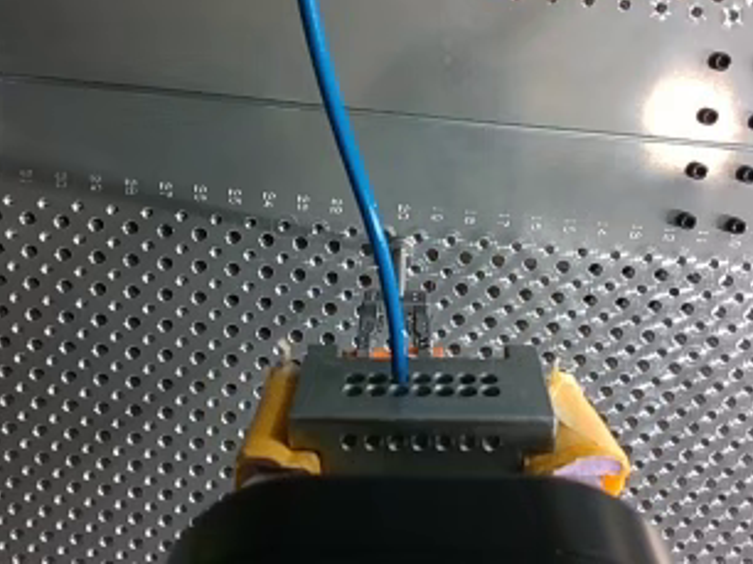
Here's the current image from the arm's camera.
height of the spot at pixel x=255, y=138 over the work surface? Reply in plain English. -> It's 0.000 m up.
